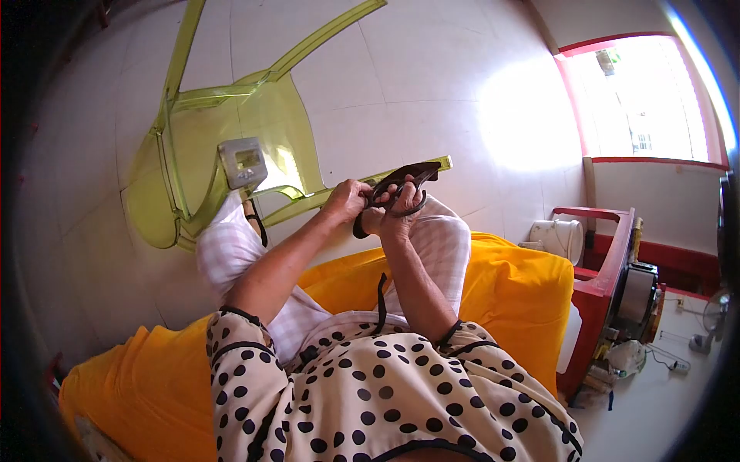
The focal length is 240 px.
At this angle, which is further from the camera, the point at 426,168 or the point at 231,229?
the point at 426,168

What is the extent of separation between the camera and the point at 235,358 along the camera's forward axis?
0.643 ft

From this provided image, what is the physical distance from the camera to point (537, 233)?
1.370 metres

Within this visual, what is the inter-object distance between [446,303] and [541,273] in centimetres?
35.1

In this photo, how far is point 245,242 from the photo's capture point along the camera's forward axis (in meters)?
0.325

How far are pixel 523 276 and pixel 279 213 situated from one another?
2.517 ft

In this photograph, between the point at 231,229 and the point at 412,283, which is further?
the point at 412,283

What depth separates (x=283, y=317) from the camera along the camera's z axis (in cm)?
35.6

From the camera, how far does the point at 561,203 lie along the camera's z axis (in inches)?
66.40

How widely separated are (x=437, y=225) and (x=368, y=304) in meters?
0.224

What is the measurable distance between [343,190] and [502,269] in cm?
45.1

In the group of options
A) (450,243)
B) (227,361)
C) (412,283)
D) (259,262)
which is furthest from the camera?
(450,243)

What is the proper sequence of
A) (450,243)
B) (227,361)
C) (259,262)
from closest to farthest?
(227,361) → (259,262) → (450,243)

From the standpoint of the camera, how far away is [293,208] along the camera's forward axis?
747 mm

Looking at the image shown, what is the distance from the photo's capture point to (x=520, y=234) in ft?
4.645

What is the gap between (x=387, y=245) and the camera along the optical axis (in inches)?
16.38

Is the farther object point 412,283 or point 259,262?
point 412,283

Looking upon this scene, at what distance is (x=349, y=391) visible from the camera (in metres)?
0.194

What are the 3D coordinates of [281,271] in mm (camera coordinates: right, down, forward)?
(-130, 53, 303)

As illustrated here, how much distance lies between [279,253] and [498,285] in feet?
1.723

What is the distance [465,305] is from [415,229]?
0.235 metres

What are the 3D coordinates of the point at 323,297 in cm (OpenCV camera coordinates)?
(-12.3, 15.0, 52.7)

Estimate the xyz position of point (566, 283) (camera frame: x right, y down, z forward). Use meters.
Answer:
(0.502, 0.132, 0.467)
